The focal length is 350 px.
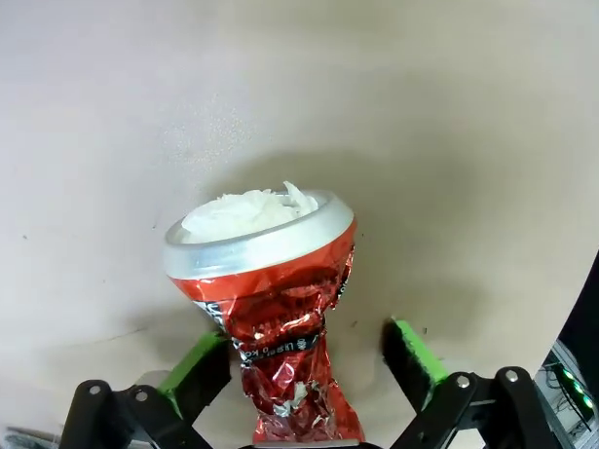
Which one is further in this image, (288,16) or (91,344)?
(91,344)

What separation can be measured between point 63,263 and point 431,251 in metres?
0.146

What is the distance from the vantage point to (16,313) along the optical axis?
0.430 ft

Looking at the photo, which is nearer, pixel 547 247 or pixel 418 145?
pixel 418 145

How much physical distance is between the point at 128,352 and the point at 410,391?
0.400 ft

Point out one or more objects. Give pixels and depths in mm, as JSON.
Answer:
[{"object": "red can", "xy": [273, 304], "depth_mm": 87}]

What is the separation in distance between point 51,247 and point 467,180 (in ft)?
0.532

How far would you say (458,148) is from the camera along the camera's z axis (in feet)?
0.363

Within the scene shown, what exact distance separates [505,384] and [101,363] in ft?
0.560

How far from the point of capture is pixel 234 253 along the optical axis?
8.2cm

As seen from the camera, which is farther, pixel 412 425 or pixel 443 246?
pixel 443 246

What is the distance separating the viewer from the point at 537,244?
0.129m

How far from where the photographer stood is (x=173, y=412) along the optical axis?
0.272 feet

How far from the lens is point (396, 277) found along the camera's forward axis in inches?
5.15

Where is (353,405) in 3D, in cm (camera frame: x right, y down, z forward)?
(2.8, 9.3, 16.3)

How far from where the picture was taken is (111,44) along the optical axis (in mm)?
90

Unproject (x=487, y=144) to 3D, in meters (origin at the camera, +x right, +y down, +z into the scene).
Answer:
(0.066, -0.028, 0.110)

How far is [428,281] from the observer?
133 mm
